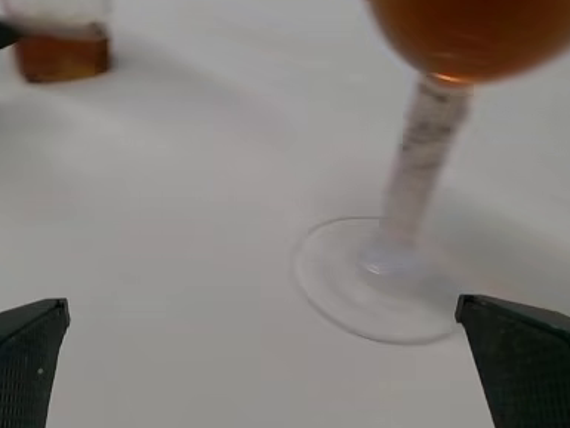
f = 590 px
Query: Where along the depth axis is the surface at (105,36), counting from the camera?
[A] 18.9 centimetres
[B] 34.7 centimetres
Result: B
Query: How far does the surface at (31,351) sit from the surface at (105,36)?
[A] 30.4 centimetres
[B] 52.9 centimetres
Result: A
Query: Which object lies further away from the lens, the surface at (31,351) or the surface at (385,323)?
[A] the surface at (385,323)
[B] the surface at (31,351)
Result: A
